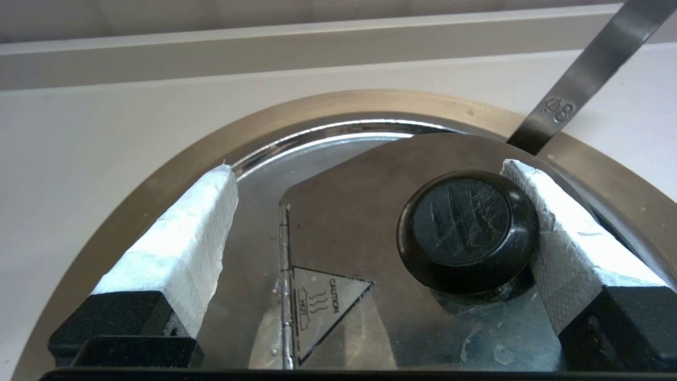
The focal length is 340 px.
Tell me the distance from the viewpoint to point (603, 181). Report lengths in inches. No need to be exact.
Roughly 7 inches.
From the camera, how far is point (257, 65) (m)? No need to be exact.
Roughly 0.27 meters.
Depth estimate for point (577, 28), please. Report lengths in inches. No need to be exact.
Looks like 10 inches.
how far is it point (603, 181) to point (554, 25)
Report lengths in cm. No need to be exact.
It's about 15 centimeters.
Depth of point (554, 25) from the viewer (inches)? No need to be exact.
10 inches or so.
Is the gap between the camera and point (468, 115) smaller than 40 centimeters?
yes
